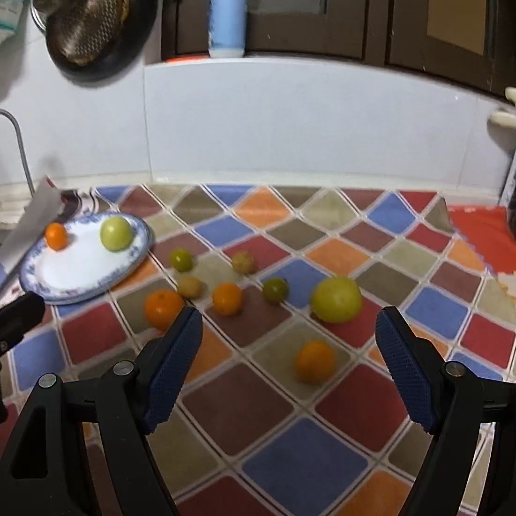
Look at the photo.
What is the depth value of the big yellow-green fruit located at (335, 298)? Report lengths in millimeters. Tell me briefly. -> The big yellow-green fruit located at (335, 298) has a depth from the camera of 262 mm.
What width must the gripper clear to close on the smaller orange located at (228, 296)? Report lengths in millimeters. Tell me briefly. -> The span of the smaller orange located at (228, 296) from edge to edge is 30 mm.
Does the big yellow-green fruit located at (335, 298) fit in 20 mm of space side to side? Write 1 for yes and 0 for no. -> 0
